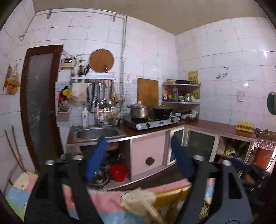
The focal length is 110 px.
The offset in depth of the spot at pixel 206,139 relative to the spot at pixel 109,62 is -210mm.
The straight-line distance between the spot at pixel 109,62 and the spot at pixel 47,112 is 1094mm.
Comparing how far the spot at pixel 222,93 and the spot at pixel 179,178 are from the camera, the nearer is the spot at pixel 179,178.
